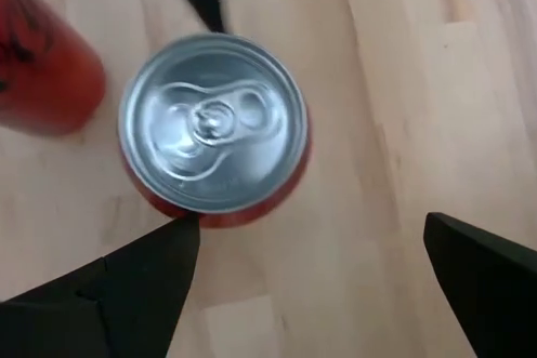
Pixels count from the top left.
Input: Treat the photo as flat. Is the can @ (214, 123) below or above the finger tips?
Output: The can @ (214, 123) appears above the finger tips in the photo.
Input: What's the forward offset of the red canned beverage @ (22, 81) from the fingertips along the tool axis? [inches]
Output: I'd say 2.1 in.
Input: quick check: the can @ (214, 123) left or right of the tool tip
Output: Left, judging by the image.
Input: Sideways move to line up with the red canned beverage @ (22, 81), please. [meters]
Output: 0.120 m left or so.
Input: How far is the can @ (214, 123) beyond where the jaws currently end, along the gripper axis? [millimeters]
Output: The can @ (214, 123) is 8 mm ahead.
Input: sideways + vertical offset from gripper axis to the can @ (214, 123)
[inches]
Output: Shift 1.2 in left and 1.2 in up.
